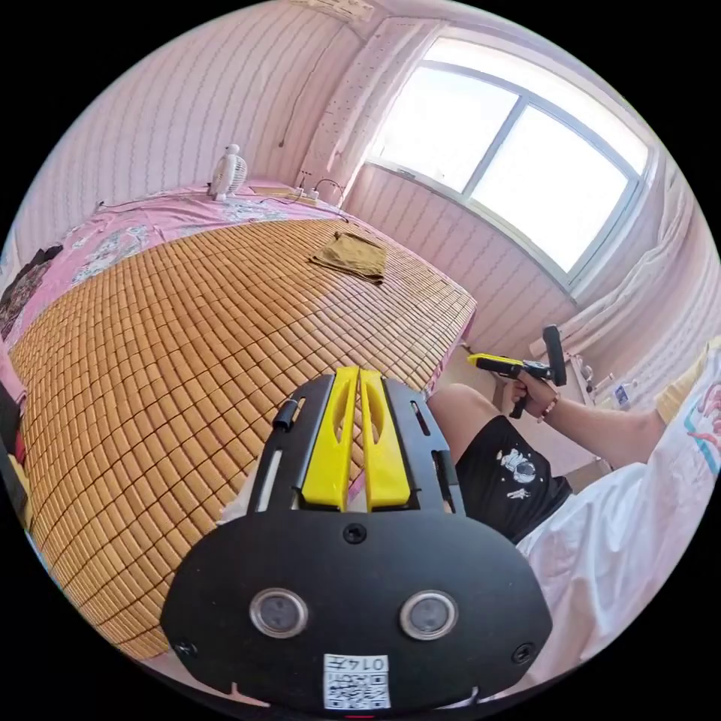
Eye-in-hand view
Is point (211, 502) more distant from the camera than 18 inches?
No.
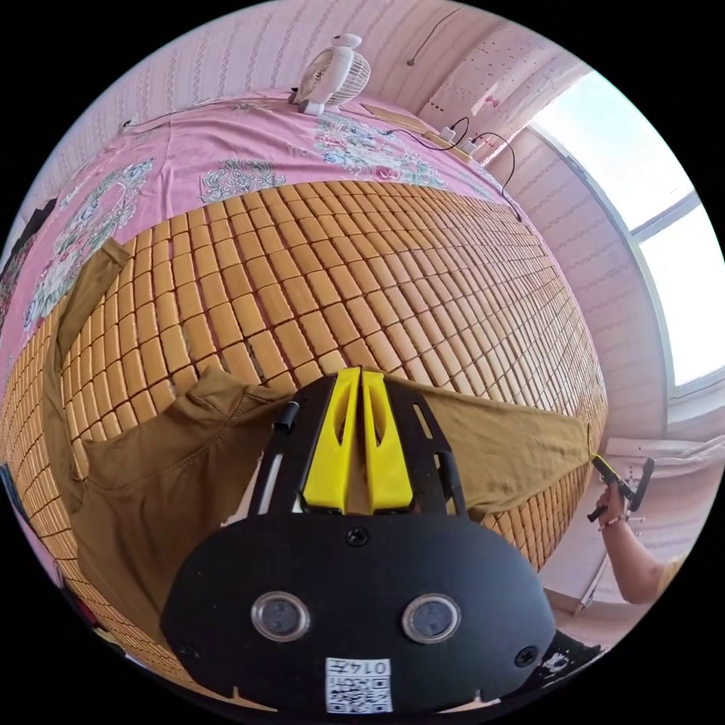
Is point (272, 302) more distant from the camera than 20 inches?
No.
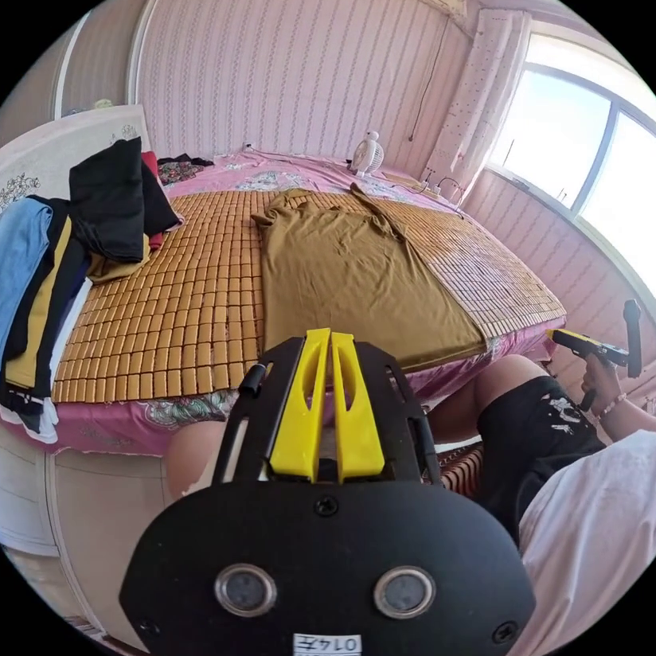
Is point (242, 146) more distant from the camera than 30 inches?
Yes.
